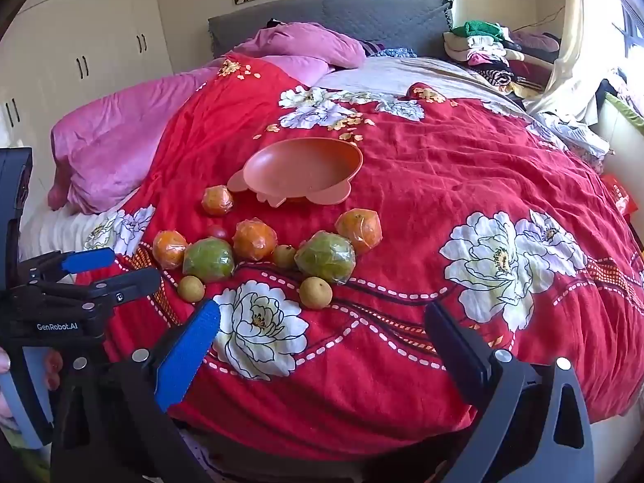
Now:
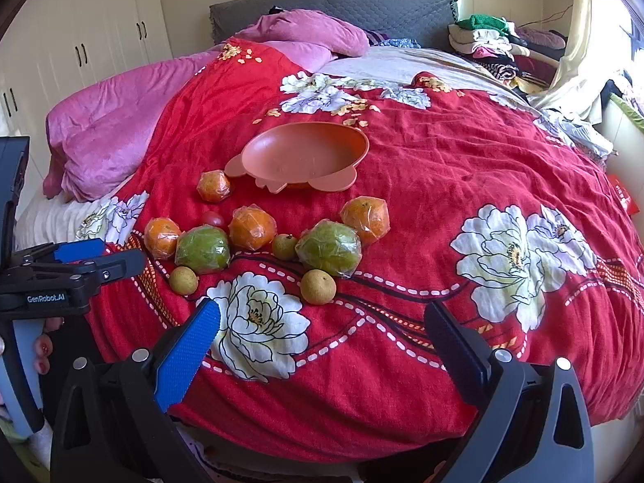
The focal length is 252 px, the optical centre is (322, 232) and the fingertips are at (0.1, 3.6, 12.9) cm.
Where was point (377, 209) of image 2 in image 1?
[369, 221]
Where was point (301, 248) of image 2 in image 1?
[299, 257]
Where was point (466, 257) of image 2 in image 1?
[454, 263]
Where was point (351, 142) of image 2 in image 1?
[346, 156]
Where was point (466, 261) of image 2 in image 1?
[454, 266]
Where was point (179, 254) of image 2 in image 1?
[186, 264]
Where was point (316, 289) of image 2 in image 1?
[314, 295]
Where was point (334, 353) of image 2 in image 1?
[330, 352]
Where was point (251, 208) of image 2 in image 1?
[253, 221]
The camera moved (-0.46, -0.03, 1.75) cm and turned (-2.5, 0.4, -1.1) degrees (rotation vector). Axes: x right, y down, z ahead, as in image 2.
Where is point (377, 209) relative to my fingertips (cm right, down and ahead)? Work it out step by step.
In image 1: (369, 221)
Lens distortion: small
Corrected for the turn = (369, 221) rotated by (2.5, -0.4, 1.1) degrees = (368, 211)
Disparity in x = 368 - 377 = -9 px, too small to triangulate
Estimated depth: about 20.4 cm
Right of the camera: about 4.6 cm
Down from the camera: about -1.8 cm
Offset = (right, down, depth) - fingertips = (4.6, -1.8, 20.4) - (0.1, 3.6, 12.9) = (4.5, -5.4, 7.5) cm
Between the fingers? no
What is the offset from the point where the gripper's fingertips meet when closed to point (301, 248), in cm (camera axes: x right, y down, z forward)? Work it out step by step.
In image 1: (299, 257)
Lens distortion: small
Corrected for the turn = (299, 257) rotated by (2.5, -0.4, 1.1) degrees = (297, 245)
Disparity in x = 297 - 301 = -4 px, too small to triangulate
Estimated depth: about 19.3 cm
Right of the camera = (x - centre x) * depth / focal length = (301 - 322) * 19.3 / 252 = -1.6 cm
Down from the camera = (y - centre y) * depth / focal length = (248 - 232) * 19.3 / 252 = 1.2 cm
Offset = (right, down, depth) - fingertips = (-1.6, 1.2, 19.3) - (0.1, 3.6, 12.9) = (-1.7, -2.4, 6.4) cm
Between the fingers? no
